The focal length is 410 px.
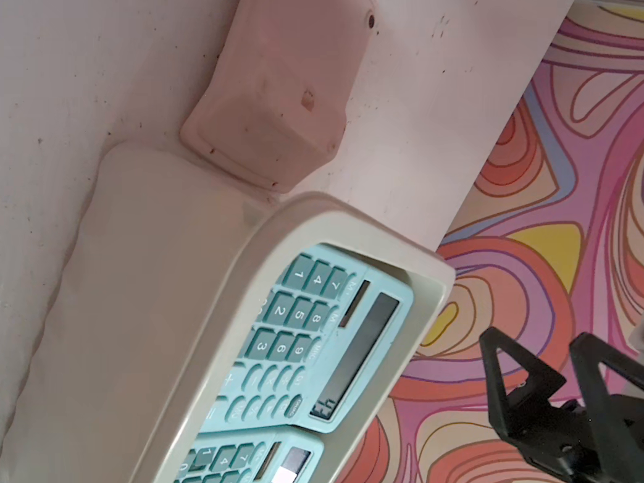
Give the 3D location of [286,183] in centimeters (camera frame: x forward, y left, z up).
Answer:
(32.7, 3.0, 4.1)

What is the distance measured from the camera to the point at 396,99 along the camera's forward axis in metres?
0.424

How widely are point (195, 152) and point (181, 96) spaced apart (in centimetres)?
3.3

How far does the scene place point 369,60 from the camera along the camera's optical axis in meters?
0.365

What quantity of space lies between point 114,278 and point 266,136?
13.5 cm

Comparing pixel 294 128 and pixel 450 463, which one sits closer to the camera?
pixel 294 128

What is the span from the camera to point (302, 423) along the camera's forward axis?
289 mm

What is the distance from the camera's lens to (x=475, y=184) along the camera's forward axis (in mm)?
777

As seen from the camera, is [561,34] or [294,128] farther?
[561,34]

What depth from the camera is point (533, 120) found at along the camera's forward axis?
0.744 meters

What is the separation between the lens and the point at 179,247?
0.483 ft

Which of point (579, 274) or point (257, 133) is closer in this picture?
point (257, 133)

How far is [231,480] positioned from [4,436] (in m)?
0.155

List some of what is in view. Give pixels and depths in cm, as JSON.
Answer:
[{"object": "pink calculator", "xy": [278, 66], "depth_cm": 25.0}]

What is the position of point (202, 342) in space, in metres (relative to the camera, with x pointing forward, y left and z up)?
(0.124, 0.038, -0.030)

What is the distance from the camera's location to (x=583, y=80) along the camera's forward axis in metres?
0.719

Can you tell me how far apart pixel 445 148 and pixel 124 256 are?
1.528 ft

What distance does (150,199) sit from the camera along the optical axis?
0.570 feet
